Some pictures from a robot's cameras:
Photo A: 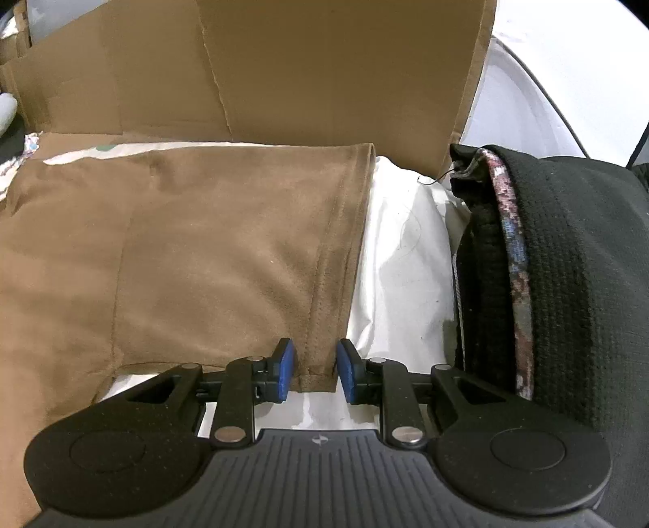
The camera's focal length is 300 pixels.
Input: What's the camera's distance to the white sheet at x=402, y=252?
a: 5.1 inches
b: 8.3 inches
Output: b
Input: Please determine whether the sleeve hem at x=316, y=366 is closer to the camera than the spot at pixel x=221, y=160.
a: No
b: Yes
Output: b
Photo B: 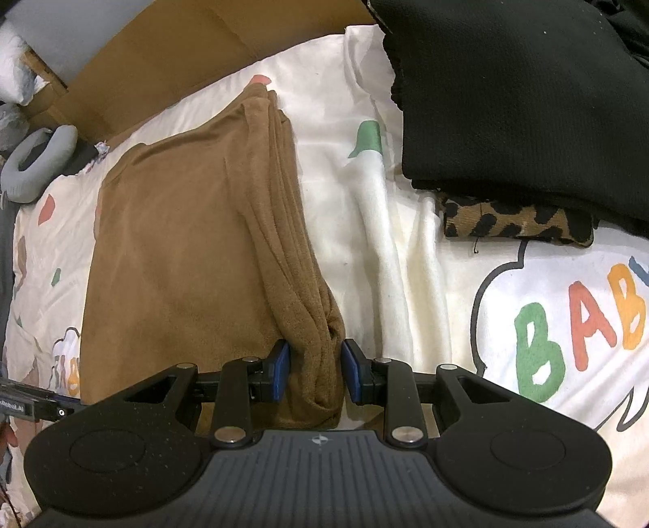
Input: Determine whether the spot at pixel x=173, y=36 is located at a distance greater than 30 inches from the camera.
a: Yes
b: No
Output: b
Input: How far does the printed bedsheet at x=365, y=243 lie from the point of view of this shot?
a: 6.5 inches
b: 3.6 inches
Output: a
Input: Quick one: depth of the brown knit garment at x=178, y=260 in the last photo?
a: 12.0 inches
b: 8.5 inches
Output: b
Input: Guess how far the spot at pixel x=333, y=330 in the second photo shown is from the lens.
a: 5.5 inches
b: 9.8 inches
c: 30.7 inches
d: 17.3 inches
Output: a
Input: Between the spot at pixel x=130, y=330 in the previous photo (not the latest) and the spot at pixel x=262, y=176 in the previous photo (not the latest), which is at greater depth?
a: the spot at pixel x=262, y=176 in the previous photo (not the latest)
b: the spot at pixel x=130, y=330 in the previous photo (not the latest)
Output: a
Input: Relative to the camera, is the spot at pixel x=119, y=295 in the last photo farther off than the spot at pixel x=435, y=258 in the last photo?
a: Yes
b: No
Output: a
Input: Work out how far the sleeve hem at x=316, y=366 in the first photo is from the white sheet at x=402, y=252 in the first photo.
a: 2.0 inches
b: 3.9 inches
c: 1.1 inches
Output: b
